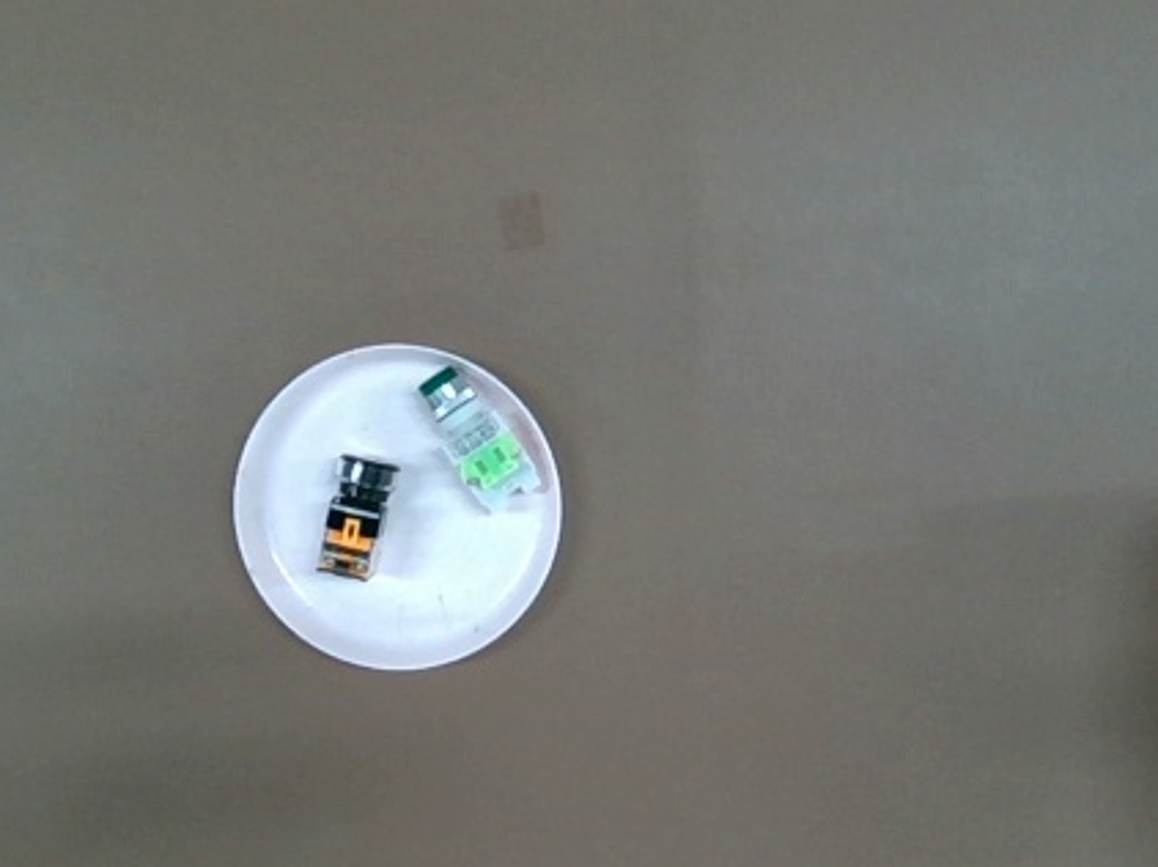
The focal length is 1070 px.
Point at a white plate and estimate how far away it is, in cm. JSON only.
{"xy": [459, 572], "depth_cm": 61.9}
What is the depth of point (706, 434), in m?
0.610
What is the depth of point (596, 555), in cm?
61.8
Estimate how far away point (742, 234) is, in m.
0.600
